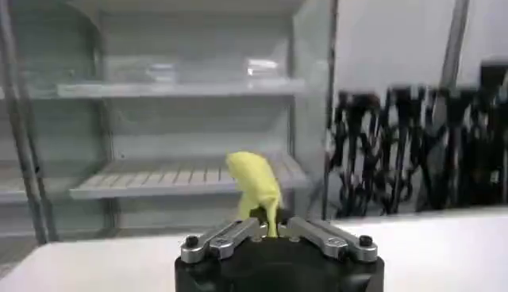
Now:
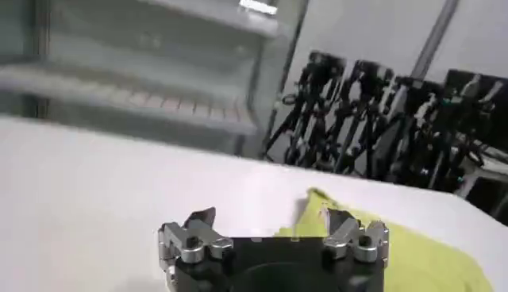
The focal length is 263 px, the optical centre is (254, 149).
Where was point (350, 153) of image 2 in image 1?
[405, 176]
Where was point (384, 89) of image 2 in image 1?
[421, 105]
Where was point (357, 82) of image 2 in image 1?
[393, 109]
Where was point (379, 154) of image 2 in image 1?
[434, 169]
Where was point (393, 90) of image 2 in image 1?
[429, 104]
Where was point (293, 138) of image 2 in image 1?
[343, 175]
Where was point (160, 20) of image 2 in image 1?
[199, 101]
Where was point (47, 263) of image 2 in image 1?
out of view
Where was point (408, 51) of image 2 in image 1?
[430, 60]
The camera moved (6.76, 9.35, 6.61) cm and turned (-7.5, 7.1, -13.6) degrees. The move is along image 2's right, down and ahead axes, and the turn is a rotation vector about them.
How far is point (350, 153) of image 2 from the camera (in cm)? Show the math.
Match in image 1: (405, 176)
Lens distortion: small
Without the rotation = (405, 176) rotated by (7.5, -7.1, 13.6) degrees = (357, 170)
Parallax in y = 170 − 153 = 17 px
Pixels from centre = 170 − 149 = 21 px
Depth = (focal length × move down − pixels from centre × move ahead) ÷ parallax = (263 × 9.35 − 21 × 6.61) ÷ 17 = (2459.05 − 138.81) ÷ 17 = 2320.24 ÷ 17 = 136.5 cm
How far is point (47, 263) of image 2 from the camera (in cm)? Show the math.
Match in image 1: out of view, so can't triangulate
Depth by eye ≈ 23.3 cm
